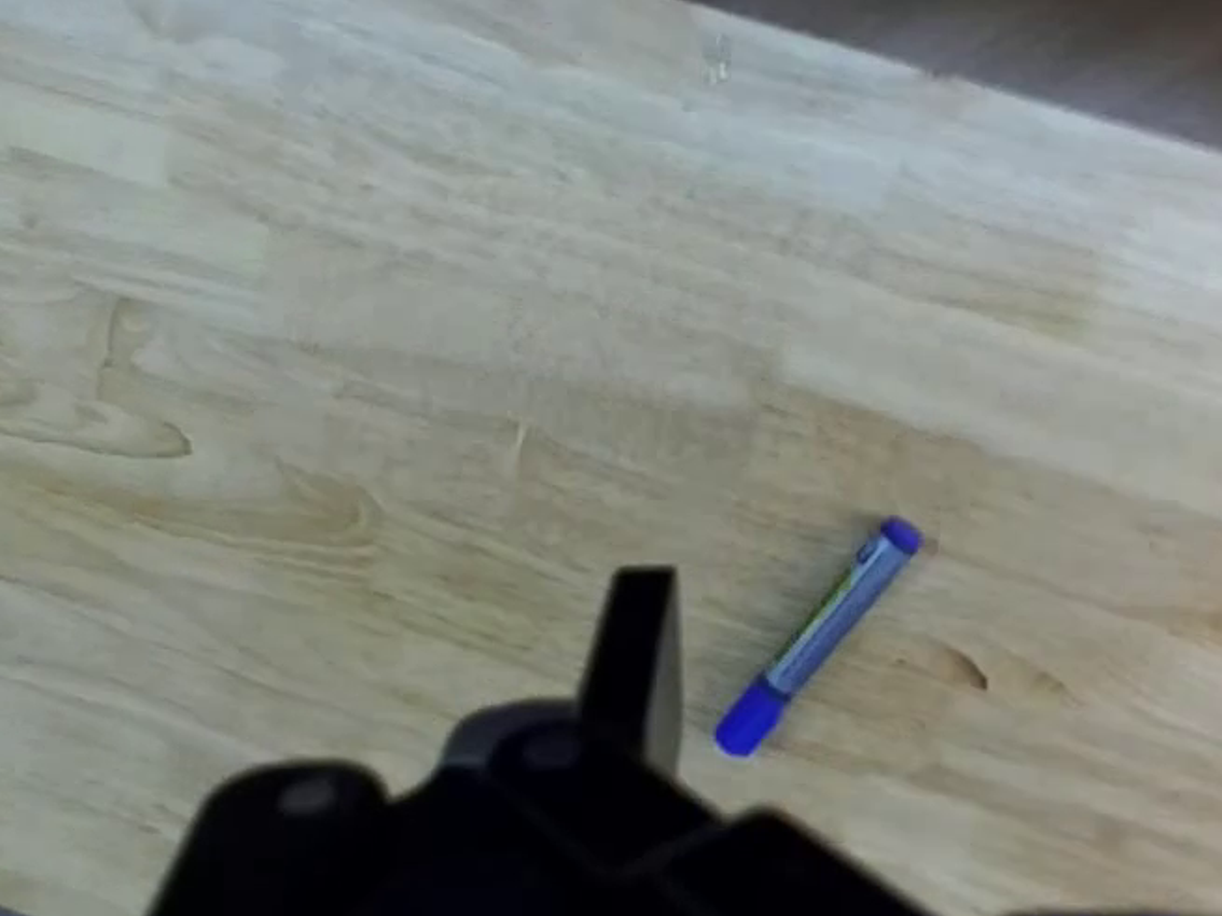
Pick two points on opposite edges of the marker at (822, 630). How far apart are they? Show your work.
Actual size: about 12.9 cm
Edges: (724, 751), (910, 524)
Apparent size = sqrt((910 - 724)^2 + (751 - 524)^2) = 293 px
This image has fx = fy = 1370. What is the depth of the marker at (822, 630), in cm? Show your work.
Distance from the camera = focal length * actual size / apparent size = 1370 * 12.9 / 293 = 60.3 cm
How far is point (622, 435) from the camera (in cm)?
58.8
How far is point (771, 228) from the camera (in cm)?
56.1
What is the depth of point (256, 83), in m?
0.58
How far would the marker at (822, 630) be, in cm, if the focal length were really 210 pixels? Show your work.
Distance from the camera = focal length * actual size / apparent size = 210 * 12.9 / 293 = 9.2 cm
